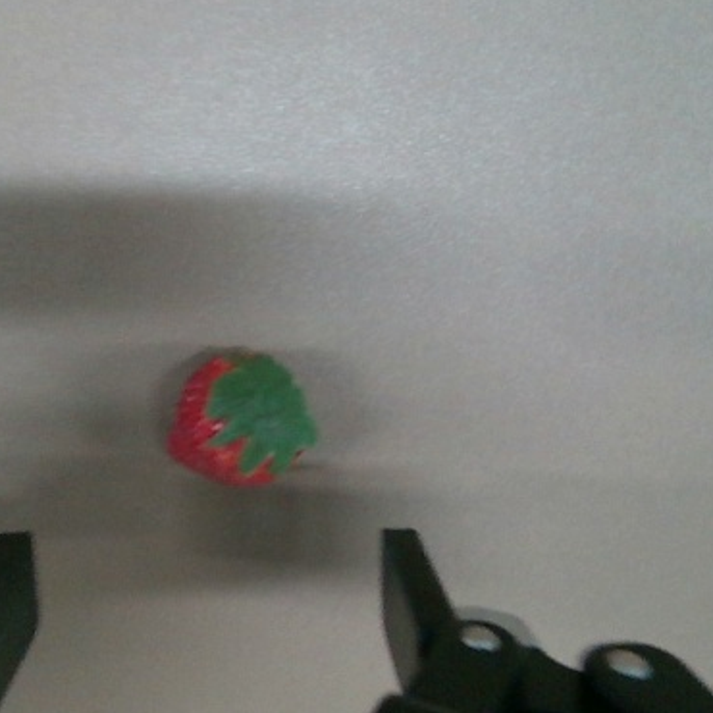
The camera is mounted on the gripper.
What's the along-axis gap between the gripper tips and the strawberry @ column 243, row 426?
0.012 metres
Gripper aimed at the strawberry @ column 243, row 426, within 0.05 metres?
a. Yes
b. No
a
